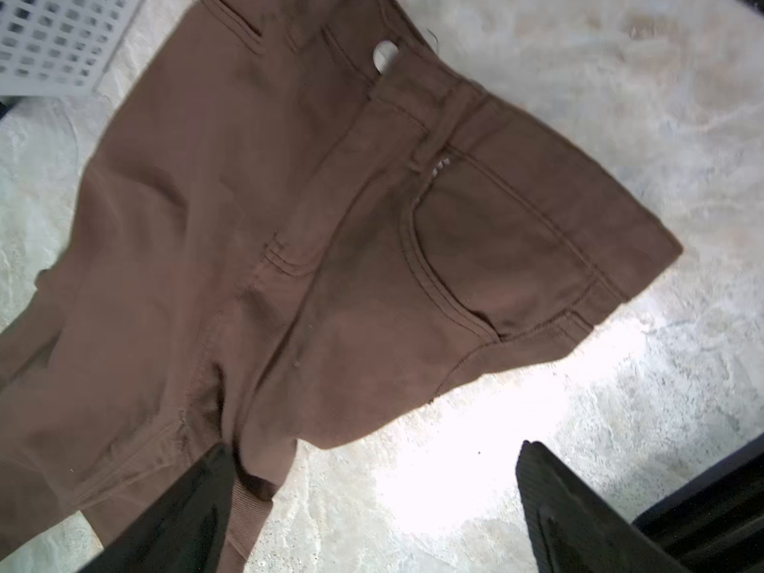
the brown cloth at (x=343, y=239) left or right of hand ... left
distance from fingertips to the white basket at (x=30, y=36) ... 33 centimeters
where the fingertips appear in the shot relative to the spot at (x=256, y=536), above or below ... above
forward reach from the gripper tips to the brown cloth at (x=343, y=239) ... 14 centimeters
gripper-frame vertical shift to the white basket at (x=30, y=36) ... up 12 centimeters
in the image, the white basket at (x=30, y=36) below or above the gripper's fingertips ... above
